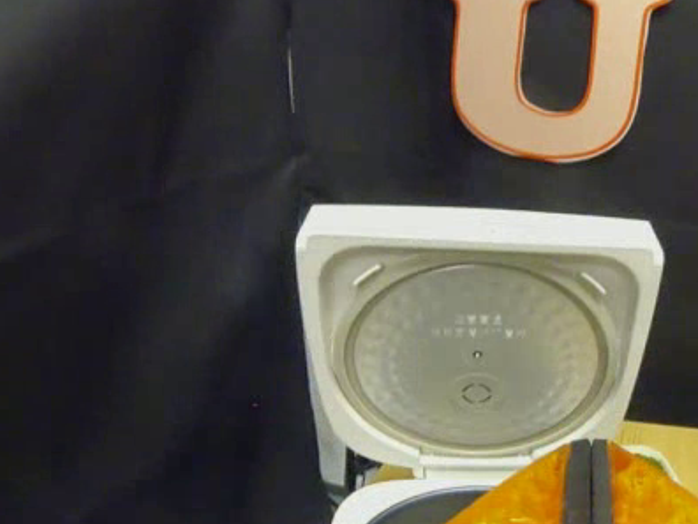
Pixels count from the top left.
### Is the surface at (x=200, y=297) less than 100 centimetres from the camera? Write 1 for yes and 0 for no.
1

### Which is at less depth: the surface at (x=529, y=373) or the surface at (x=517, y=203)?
The surface at (x=529, y=373)

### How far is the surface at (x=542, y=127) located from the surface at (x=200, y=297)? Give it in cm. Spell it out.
Fifty-nine centimetres

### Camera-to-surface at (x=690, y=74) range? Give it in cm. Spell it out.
Fifty-nine centimetres

